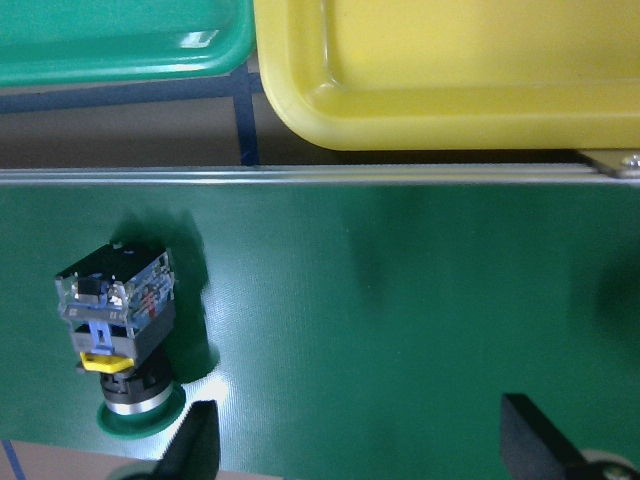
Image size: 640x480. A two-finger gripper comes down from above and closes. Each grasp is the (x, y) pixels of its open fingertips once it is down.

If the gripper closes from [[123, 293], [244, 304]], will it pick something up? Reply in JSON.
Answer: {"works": false, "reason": "finger_hits_object"}

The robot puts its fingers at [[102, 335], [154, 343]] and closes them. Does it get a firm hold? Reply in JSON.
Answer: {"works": false, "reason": "too_narrow"}

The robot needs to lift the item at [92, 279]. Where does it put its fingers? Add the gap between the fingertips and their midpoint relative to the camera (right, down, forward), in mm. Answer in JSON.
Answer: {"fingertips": [[63, 331], [197, 347]], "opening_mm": 66, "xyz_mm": [-85, 44, 205]}

